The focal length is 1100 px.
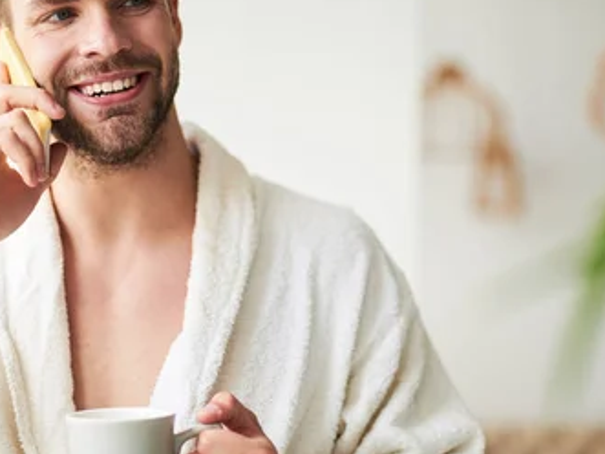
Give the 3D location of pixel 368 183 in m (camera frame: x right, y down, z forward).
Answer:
(0.12, -0.08, 2.04)

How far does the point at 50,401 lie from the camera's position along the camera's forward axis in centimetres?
109

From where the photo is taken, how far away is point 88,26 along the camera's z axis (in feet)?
3.70

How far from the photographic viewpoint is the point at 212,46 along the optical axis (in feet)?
6.19

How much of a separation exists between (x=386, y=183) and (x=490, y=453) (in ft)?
5.41

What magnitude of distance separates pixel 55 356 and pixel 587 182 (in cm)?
281

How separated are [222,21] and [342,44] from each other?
9.0 inches

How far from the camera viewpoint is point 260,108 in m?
1.95

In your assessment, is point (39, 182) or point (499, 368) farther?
point (499, 368)

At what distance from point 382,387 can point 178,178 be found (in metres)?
0.33

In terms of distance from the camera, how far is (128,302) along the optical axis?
1.19 meters

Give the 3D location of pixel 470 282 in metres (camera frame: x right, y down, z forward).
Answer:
(0.54, 0.18, 3.60)

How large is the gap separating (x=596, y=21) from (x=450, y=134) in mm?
584

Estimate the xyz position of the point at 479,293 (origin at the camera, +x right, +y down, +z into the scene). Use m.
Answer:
(0.60, 0.22, 3.78)

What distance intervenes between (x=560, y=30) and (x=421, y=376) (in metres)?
2.59

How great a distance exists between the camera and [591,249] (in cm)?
25

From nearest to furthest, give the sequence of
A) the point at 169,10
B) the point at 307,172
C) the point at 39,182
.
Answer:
the point at 39,182 < the point at 169,10 < the point at 307,172

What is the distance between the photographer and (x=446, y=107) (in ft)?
11.7

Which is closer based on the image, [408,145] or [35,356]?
[35,356]

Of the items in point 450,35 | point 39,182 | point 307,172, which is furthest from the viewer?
point 450,35

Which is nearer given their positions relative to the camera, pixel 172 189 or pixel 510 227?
pixel 172 189

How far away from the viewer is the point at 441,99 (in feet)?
11.7

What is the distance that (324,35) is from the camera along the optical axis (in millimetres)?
1978
